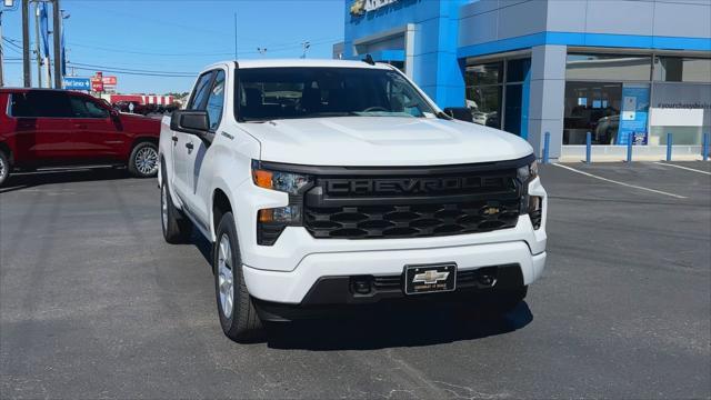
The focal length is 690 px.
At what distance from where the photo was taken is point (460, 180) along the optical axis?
4.03 meters

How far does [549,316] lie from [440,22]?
67.6 ft

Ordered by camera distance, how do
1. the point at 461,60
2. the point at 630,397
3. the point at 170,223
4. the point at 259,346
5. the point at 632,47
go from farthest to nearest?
the point at 461,60 > the point at 632,47 > the point at 170,223 > the point at 259,346 > the point at 630,397

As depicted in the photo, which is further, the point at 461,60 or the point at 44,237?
the point at 461,60

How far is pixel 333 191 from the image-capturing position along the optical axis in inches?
151

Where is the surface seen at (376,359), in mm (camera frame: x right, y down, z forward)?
(131, 1016, 4375)

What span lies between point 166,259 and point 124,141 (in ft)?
28.0

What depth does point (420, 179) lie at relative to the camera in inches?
154

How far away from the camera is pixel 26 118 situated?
44.9ft

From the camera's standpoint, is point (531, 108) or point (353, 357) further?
point (531, 108)

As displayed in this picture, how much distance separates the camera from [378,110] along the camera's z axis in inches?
216

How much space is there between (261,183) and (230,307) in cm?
102

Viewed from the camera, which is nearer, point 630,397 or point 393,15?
point 630,397

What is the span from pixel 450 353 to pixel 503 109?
21.0m

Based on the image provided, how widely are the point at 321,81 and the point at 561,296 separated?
108 inches

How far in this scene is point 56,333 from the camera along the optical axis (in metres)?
4.84

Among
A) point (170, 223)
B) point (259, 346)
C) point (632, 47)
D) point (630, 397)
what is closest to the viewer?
point (630, 397)

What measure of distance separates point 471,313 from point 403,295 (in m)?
1.53

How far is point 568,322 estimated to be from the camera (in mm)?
5172

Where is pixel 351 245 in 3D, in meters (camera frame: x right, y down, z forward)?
(-0.02, 0.25, 3.85)

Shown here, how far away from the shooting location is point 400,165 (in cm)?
387

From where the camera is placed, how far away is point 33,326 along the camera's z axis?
5004 mm

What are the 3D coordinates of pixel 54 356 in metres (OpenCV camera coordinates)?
(-1.93, 1.00, 4.41)
